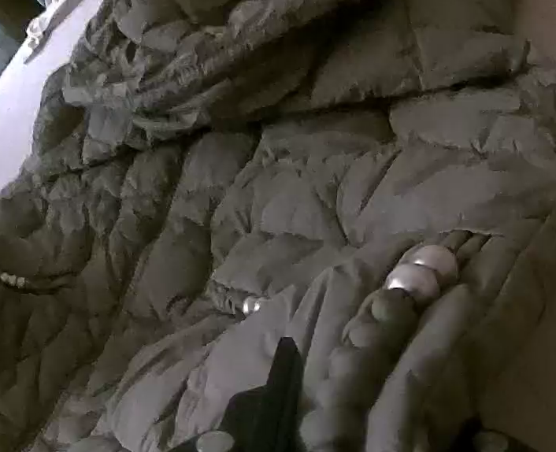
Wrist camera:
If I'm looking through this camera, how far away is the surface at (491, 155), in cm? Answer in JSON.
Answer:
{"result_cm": 22}
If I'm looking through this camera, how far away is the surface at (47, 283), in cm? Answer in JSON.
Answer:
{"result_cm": 33}
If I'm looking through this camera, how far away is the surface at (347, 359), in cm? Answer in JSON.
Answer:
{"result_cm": 9}
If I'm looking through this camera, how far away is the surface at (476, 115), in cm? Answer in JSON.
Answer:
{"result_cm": 25}
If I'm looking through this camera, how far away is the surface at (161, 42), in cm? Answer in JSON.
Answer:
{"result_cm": 31}
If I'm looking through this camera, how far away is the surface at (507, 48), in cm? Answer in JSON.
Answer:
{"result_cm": 25}
